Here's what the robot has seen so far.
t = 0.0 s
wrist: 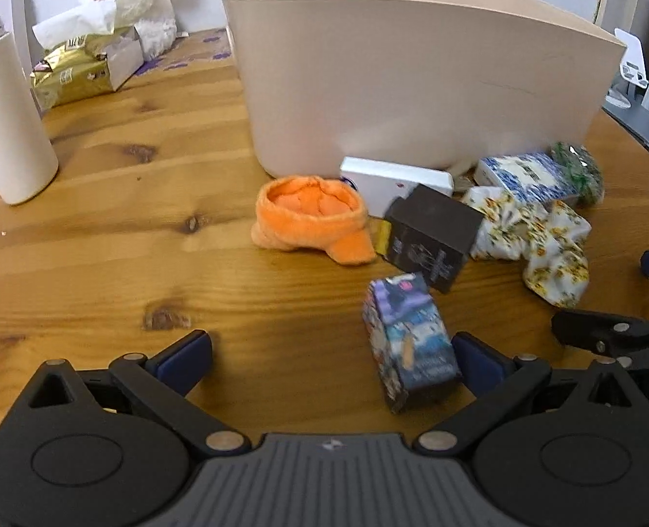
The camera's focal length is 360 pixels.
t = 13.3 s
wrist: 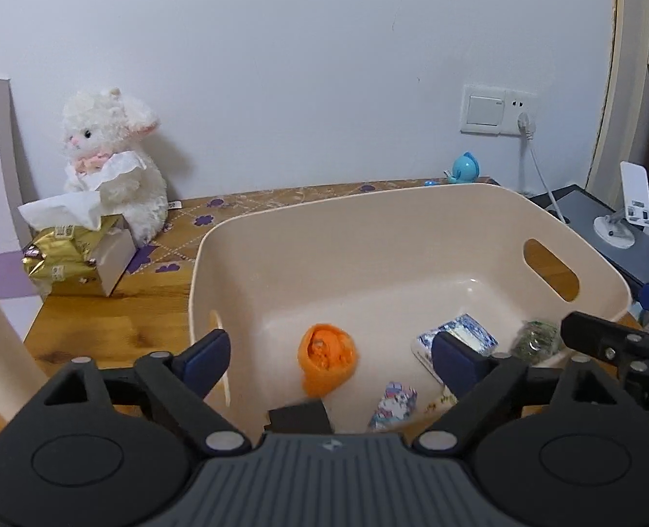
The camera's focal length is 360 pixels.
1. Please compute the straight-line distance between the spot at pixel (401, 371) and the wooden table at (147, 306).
roughly 0.277 meters
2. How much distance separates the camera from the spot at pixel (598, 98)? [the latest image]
Maybe 0.564 meters.
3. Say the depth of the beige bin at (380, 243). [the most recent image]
It's about 0.339 meters away.
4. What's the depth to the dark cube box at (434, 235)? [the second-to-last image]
0.154 meters, roughly.
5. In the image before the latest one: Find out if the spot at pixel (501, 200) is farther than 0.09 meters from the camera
yes
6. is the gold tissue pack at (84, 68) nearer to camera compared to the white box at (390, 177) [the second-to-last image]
no
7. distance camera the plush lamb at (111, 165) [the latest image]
The depth is 0.396 meters.
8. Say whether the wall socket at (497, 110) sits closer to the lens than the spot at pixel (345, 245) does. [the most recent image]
no
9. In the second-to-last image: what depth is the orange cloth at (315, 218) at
Roughly 0.165 meters from the viewpoint.
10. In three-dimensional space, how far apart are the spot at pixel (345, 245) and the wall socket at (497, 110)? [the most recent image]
My estimate is 0.455 meters.
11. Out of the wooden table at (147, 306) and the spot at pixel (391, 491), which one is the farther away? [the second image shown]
That would be the wooden table at (147, 306).
